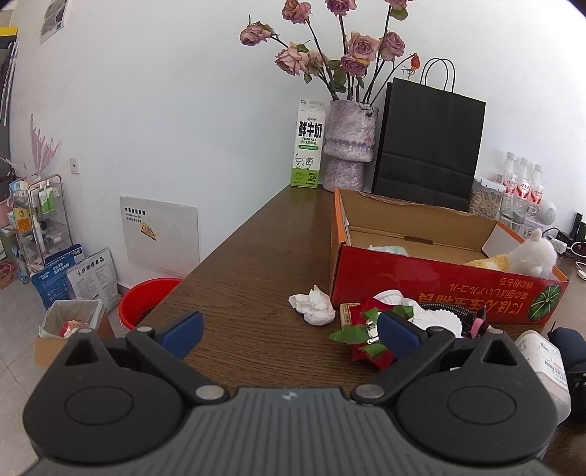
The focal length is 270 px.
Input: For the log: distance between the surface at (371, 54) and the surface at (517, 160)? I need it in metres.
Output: 0.540 metres.
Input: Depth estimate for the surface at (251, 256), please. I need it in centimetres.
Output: 35.5 centimetres.
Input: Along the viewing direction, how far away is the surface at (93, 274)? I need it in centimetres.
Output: 106.9 centimetres.
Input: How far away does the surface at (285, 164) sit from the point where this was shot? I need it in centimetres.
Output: 80.1 centimetres.
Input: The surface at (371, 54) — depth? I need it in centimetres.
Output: 46.1 centimetres.
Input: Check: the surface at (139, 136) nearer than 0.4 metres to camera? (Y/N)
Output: N.
